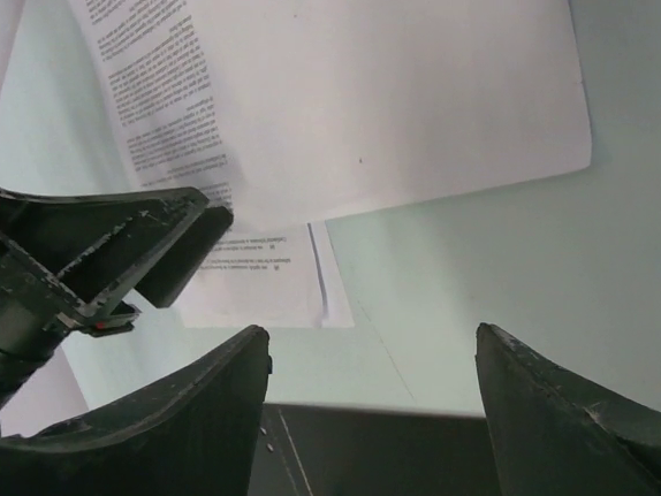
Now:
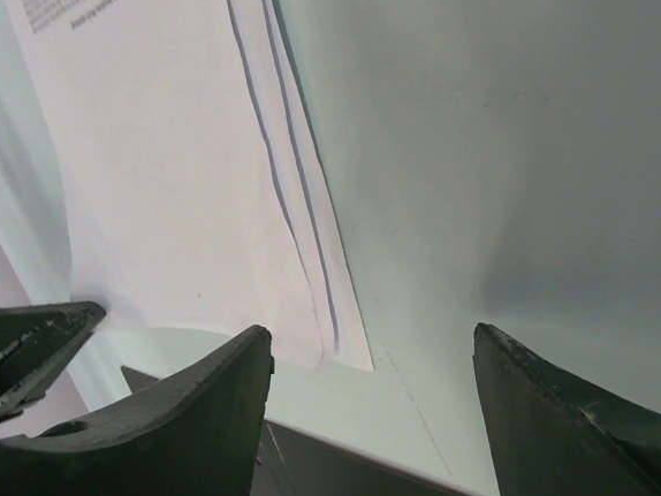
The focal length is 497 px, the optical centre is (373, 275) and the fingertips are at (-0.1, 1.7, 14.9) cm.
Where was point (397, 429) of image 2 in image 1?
[374, 372]
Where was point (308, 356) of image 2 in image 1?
[304, 319]
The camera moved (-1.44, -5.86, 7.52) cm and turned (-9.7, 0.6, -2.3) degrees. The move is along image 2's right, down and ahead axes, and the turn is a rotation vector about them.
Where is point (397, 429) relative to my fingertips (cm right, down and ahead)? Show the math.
Match in image 1: (374, 372)
Lens distortion: small
With the camera's turn undone = (374, 372) rotated by (9.7, -0.6, 2.3) degrees = (367, 287)
Parallax in y = 287 - 429 = -142 px
Pixels from centre = 287 - 275 = 12 px
Depth = (focal length * move down - pixels from centre * move ahead) / parallax = (497 * (-5.86) - 12 * 7.52) / (-142) = (-2912.42 - 90.24) / (-142) = -3002.66 / (-142) = 21.1 cm
Right of the camera = (x - centre x) * depth / focal length = (397 - 373) * 21.1 / 497 = 1.0 cm
Down from the camera = (y - centre y) * depth / focal length = (429 - 275) * 21.1 / 497 = 6.5 cm
Offset = (right, down, depth) - fingertips = (1.0, 6.5, 21.1) - (-0.1, 1.7, 14.9) = (1.1, 4.8, 6.2) cm
Would closing now pinch that exact spot? no
